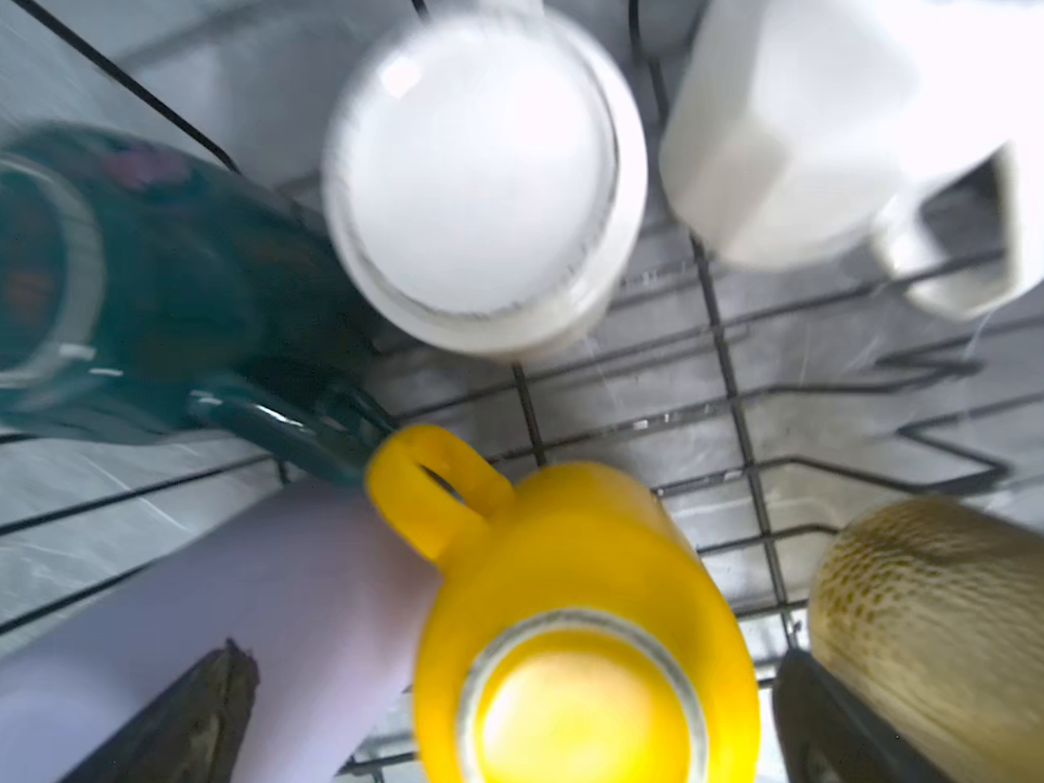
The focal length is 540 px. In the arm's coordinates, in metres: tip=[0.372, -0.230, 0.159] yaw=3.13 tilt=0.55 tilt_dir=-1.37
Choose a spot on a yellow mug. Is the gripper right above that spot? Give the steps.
Yellow mug: at (586, 705)
Spot straight below the gripper: (516, 643)
Gap right in the image ≈ 0.014 m
Gap up in the image ≈ -0.012 m
Image right, in the arm's axes = (cos(yaw), sin(yaw)) = (cos(3.13), sin(3.13)) = (-1.000, 0.012)
Image up, in the arm's axes = (-sin(yaw), cos(yaw)) = (-0.012, -1.000)
Move = gap right * image right + gap up * image up = 0.014 * (-1.000, 0.012) + (-0.012) * (-0.012, -1.000) = (-0.014, 0.012) m
Target = tip + move = (0.372, -0.230) + (-0.014, 0.012) = (0.358, -0.218) m
Distance to move = sqrt((-0.014)^2 + 0.012^2) = 0.018 m
Lined up (within 0.02 m)? 0.018 < 0.02, so yes
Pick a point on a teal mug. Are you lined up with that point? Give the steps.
Teal mug: at (142, 301)
Spot straight below the gripper: (516, 643)
Gap right in the image ≈ -0.080 m
Gap up in the image ≈ 0.068 m
Image right, in the arm's axes = (cos(yaw), sin(yaw)) = (cos(3.13), sin(3.13)) = (-1.000, 0.012)
Image up, in the arm's axes = (-sin(yaw), cos(yaw)) = (-0.012, -1.000)
Move = gap right * image right + gap up * image up = -0.080 * (-1.000, 0.012) + 0.068 * (-0.012, -1.000) = (0.079, -0.069) m
Target = tip + move = (0.372, -0.230) + (0.079, -0.069) = (0.451, -0.299) m
Distance to move = sqrt(0.079^2 + (-0.069)^2) = 0.105 m
Lined up (within 0.02 m)? 0.105 >= 0.02, so no
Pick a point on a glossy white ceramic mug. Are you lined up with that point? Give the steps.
Glossy white ceramic mug: at (485, 167)
Spot straight below the gripper: (516, 643)
Gap right in the image ≈ -0.009 m
Gap up in the image ≈ 0.103 m
Image right, in the arm's axes = (cos(yaw), sin(yaw)) = (cos(3.13), sin(3.13)) = (-1.000, 0.012)
Image up, in the arm's axes = (-sin(yaw), cos(yaw)) = (-0.012, -1.000)
Move = gap right * image right + gap up * image up = -0.009 * (-1.000, 0.012) + 0.103 * (-0.012, -1.000) = (0.008, -0.103) m
Target = tip + move = (0.372, -0.230) + (0.008, -0.103) = (0.380, -0.333) m
Distance to move = sqrt(0.008^2 + (-0.103)^2) = 0.103 m
Lined up (within 0.02 m)? 0.103 >= 0.02, so no
